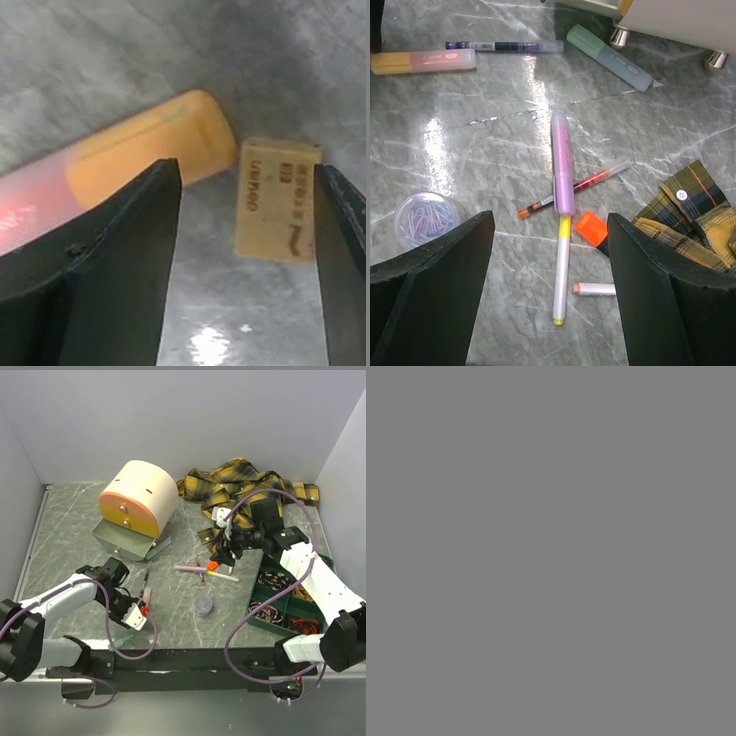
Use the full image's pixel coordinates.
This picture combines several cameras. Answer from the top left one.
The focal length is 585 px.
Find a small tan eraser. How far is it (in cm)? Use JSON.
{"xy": [280, 219], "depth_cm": 16.1}
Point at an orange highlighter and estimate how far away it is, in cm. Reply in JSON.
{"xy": [49, 201], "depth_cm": 16.6}
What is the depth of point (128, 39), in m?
0.170
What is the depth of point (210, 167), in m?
0.160
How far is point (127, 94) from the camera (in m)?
0.173
